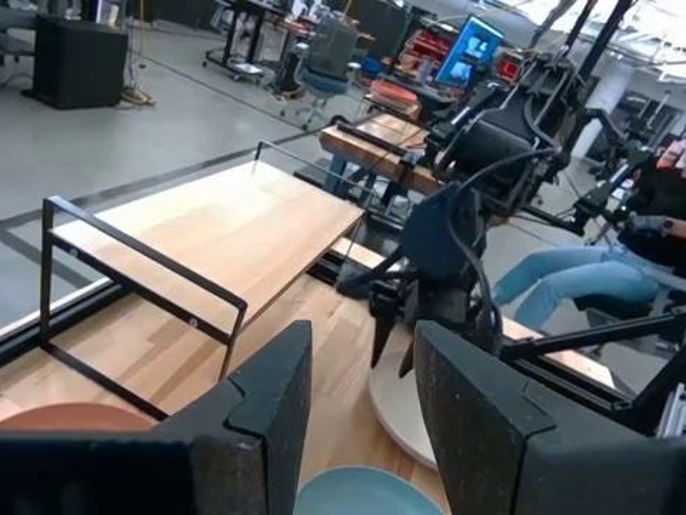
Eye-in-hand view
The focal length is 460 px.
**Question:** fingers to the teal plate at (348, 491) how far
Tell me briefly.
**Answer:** About 401 millimetres from the teal plate.

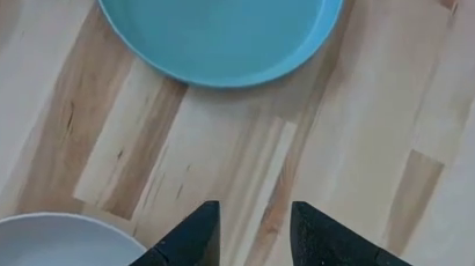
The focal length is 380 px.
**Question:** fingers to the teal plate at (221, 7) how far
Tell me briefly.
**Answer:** About 222 millimetres from the teal plate.

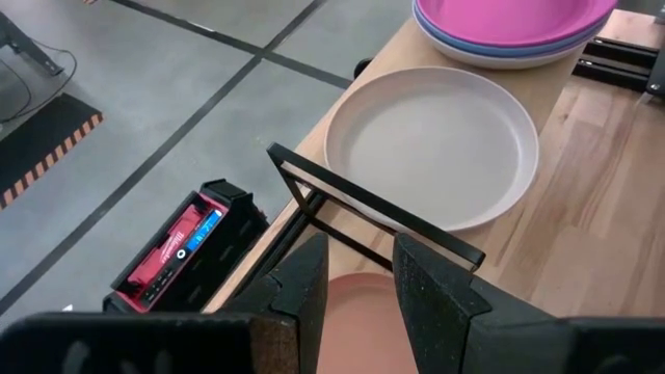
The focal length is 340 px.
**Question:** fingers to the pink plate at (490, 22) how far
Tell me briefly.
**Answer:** About 361 millimetres from the pink plate at (490, 22).

